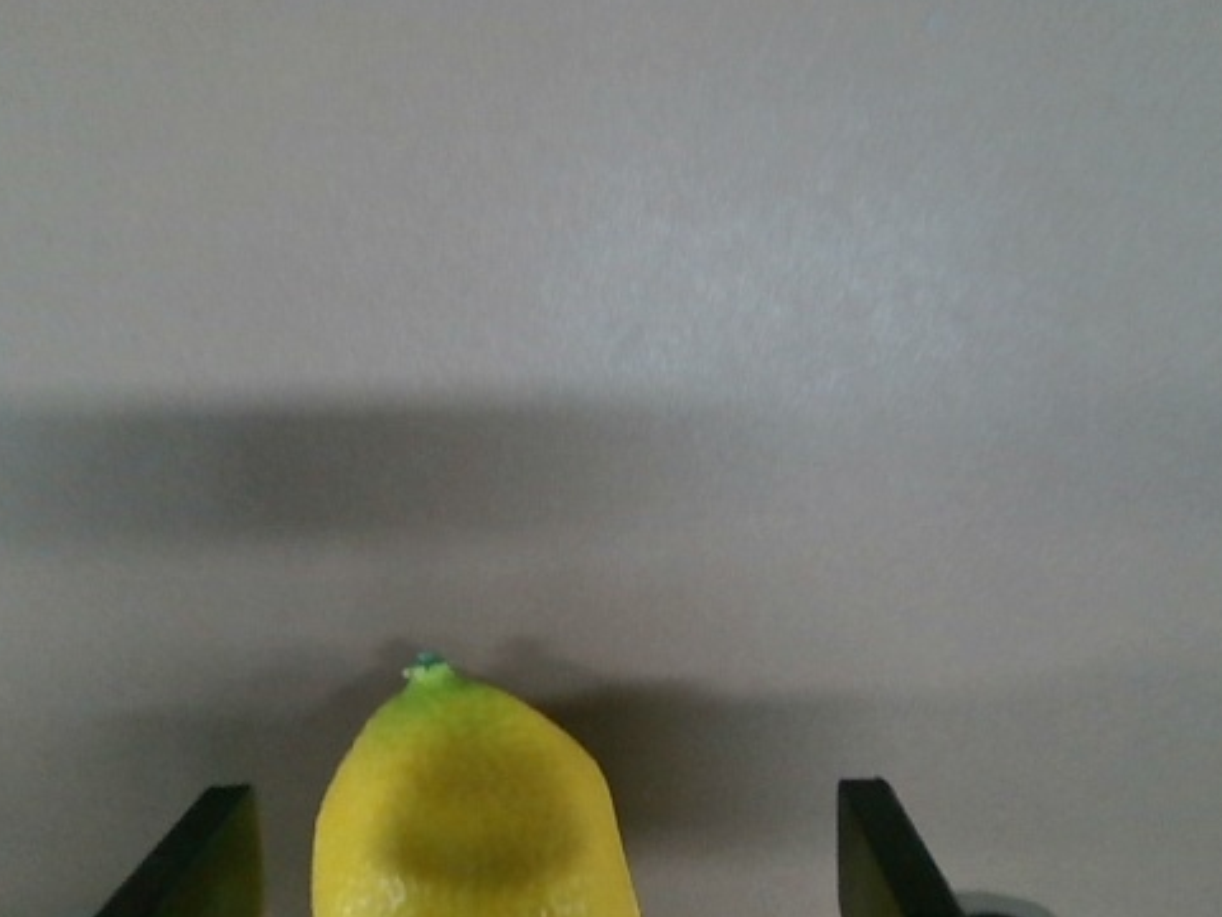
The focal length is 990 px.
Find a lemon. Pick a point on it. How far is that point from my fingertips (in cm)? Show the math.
Where the fingertips would meet: pixel (551, 796), depth ≈ 16.4 cm
Lemon: pixel (471, 885), depth ≈ 16.3 cm
Forward = object depth - fingertip depth = 16.3 - 16.4 = -0.1 cm
Right of the fingertips ≈ -1.3 cm
Down from the fingertips ≈ 1.5 cm
Distance = √(forward² + right² + down²) = √((-0.1)² + (-1.3)² + 1.5²) = 2.0 cm
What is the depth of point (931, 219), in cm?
21.3
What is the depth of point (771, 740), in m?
0.22
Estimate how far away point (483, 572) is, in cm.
21.5
